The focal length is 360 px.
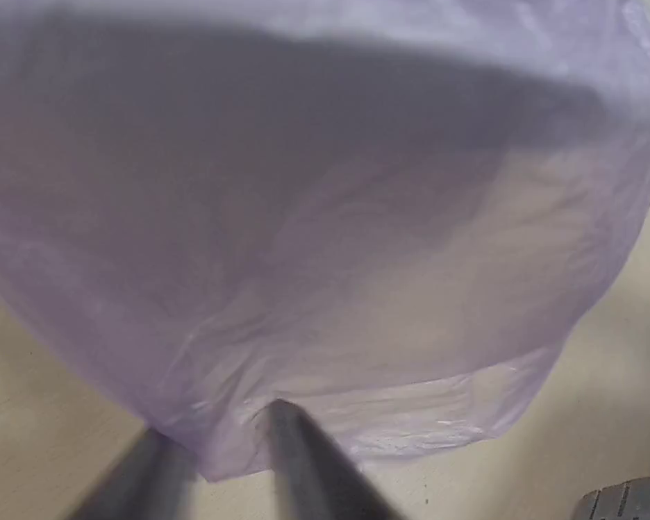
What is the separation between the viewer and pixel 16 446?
163 mm

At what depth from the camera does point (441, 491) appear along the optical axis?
0.236 meters

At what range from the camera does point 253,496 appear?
202 mm

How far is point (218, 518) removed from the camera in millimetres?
188

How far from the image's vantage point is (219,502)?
193 millimetres

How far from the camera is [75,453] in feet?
0.580

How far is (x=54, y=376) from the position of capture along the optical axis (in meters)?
0.193

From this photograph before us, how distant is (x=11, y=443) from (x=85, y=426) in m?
0.053

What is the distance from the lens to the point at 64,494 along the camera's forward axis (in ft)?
0.531

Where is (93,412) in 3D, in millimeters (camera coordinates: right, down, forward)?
(-143, 105, 193)

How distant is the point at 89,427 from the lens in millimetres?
188

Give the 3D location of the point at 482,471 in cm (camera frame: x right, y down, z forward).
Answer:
(12.4, 15.8, 25.2)

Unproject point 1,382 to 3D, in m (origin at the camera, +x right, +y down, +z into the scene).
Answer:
(-0.212, 0.093, 0.176)
